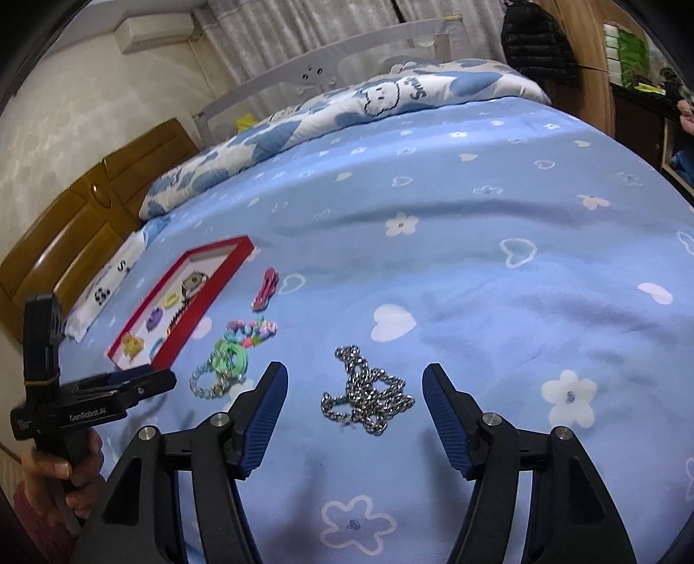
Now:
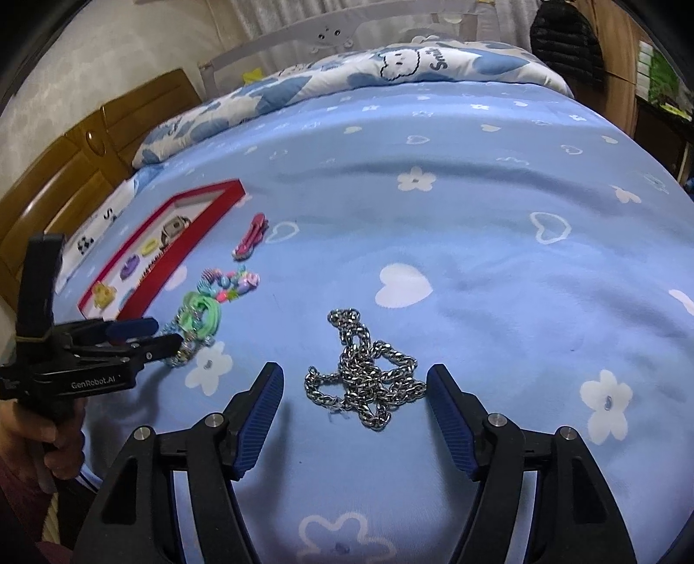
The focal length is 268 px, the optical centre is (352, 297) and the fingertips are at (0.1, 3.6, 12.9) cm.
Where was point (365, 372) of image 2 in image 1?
[366, 392]
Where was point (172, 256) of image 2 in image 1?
[195, 309]
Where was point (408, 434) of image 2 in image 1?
[401, 437]
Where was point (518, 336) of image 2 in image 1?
[486, 354]
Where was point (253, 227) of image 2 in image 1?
[266, 281]
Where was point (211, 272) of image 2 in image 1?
[234, 322]
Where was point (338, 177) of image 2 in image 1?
[334, 228]
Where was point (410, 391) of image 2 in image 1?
[400, 404]
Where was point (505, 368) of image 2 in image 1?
[475, 380]
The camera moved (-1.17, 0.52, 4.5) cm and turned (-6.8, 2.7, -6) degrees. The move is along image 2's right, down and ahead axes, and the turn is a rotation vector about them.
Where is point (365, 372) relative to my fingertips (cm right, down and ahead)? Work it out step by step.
In image 1: (366, 392)
Lens distortion: small
Without the rotation = (366, 392) rotated by (6.8, -2.7, 6) degrees = (345, 358)
Shift in x = 345 - 365 = -20 px
Pixels from centre = 345 - 352 = -7 px
Depth = (focal length * move right - pixels from centre * move ahead) / shift = (268 * (-1.17) - (-7) * 4.5) / (-20) = (-313.56 - (-31.5)) / (-20) = -282.06 / (-20) = 14.1 cm
Right of the camera ≈ 0.7 cm
Down from the camera ≈ 4.1 cm
Offset = (right, down, depth) - fingertips = (0.7, 4.1, 14.1) - (0.1, 3.6, 12.9) = (0.6, 0.5, 1.2) cm
Between the fingers? maybe
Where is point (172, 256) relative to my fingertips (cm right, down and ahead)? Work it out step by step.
In image 1: (195, 309)
Lens distortion: too large to triangulate
Estimated depth ≈ 26.3 cm
Right of the camera ≈ -21.3 cm
Down from the camera ≈ -4.8 cm
Offset = (right, down, depth) - fingertips = (-21.3, -4.8, 26.3) - (0.1, 3.6, 12.9) = (-21.4, -8.4, 13.4) cm
Between the fingers? no
